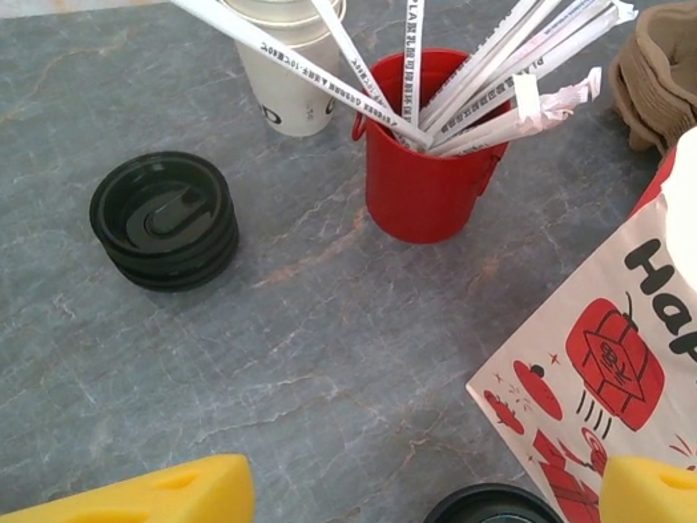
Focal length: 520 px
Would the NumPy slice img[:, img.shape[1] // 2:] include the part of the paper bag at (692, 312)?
Yes
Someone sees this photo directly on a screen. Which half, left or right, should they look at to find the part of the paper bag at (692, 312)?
Right
